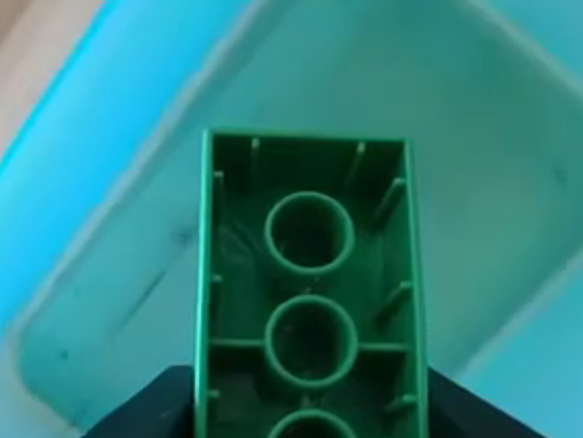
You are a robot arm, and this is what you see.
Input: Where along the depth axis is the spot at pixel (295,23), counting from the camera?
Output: 18.6 cm
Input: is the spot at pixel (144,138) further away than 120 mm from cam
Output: yes
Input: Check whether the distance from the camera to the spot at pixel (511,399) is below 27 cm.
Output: yes
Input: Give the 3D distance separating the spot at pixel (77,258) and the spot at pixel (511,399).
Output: 13.3 cm
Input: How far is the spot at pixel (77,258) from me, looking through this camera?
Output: 19.8 cm
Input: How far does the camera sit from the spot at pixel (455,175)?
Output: 18.7 cm
